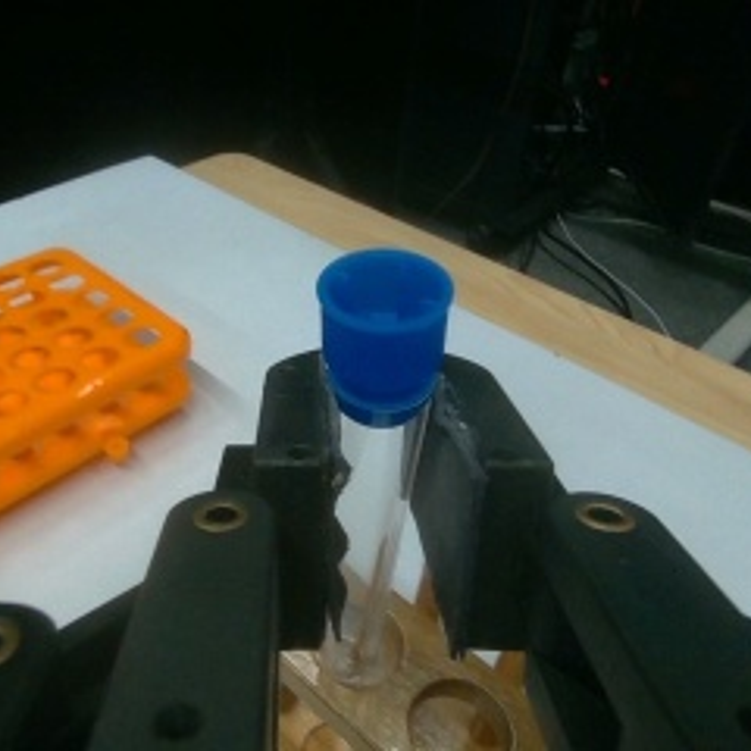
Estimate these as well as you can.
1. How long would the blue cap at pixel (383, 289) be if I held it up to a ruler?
~0.019 m
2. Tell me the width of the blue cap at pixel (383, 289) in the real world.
~0.012 m
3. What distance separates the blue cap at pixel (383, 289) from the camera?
~0.072 m
